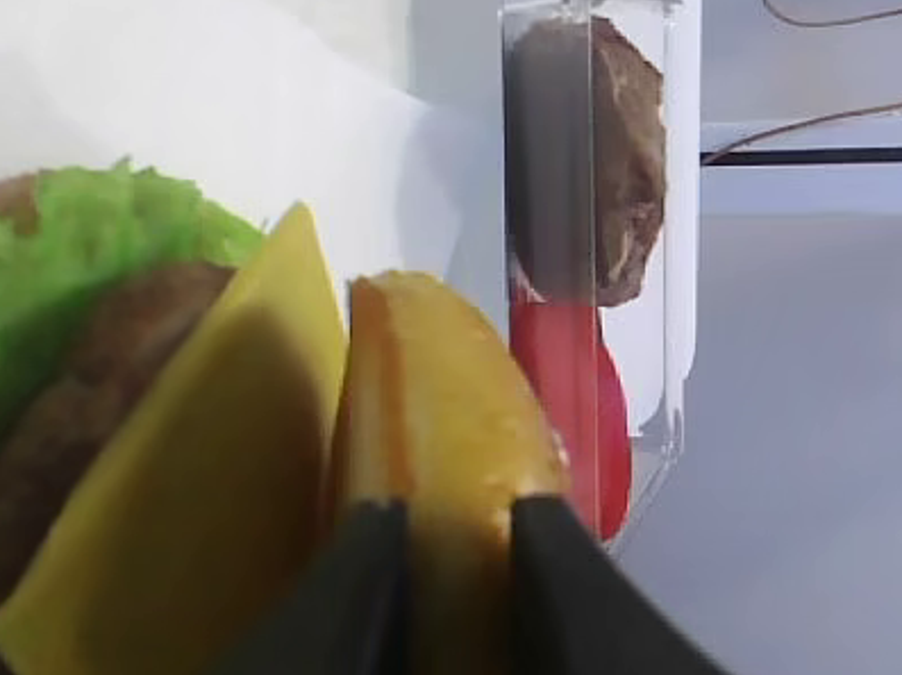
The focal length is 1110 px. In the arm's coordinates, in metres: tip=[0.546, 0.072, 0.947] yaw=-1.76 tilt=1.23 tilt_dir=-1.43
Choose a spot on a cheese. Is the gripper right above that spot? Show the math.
Cheese: pixel (180, 530)
Where the gripper would land: (157, 590)
Gap right in the image ≈ 0.004 m
Gap up in the image ≈ 0.008 m
Image right, in the arm's axes = (cos(yaw), sin(yaw)) = (cos(-1.76), sin(-1.76)) = (-0.188, -0.982)
Image up, in the arm's axes = (-sin(yaw), cos(yaw)) = (0.982, -0.188)
Move = gap right × image right + gap up × image up = 0.004 × (-0.188, -0.982) + 0.008 × (0.982, -0.188) = (0.007, -0.005) m
New position = tip + move = (0.546, 0.072) + (0.007, -0.005) = (0.553, 0.067) m
Distance to move = √(0.007² + (-0.005)²) = 0.009 m
Lined up (within 0.02 m)? 0.009 < 0.02, so yes
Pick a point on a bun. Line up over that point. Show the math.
Bun: pixel (444, 405)
Where the gripper would land: (157, 590)
Gap right in the image ≈ 0.006 m
Gap up in the image ≈ 0.023 m
Image right, in the arm's axes = (cos(yaw), sin(yaw)) = (cos(-1.76), sin(-1.76)) = (-0.188, -0.982)
Image up, in the arm's axes = (-sin(yaw), cos(yaw)) = (0.982, -0.188)
Move = gap right × image right + gap up × image up = 0.006 × (-0.188, -0.982) + 0.023 × (0.982, -0.188) = (0.021, -0.010) m
New position = tip + move = (0.546, 0.072) + (0.021, -0.010) = (0.567, 0.062) m
Distance to move = √(0.021² + (-0.010)²) = 0.023 m
Lined up before the move (within 0.02 m)? 0.023 ≥ 0.02, so no
